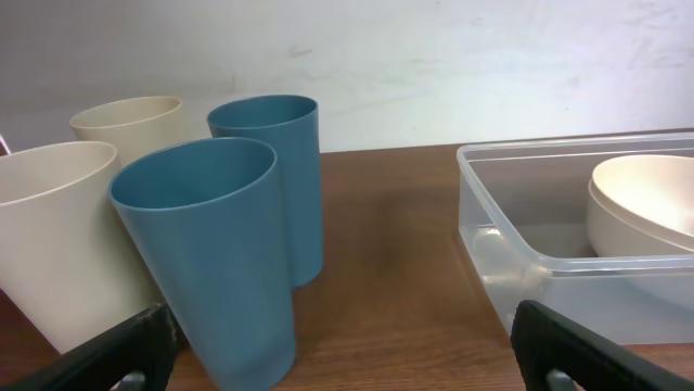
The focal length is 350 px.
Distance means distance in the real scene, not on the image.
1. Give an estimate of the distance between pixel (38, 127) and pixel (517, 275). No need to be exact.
777 mm
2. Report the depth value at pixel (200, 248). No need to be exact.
178 mm
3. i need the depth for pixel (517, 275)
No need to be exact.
245 mm
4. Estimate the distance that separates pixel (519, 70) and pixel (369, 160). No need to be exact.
292 mm
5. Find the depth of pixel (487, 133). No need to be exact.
637 mm
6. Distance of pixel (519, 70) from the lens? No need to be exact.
583 mm
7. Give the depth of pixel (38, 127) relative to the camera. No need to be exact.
611 mm
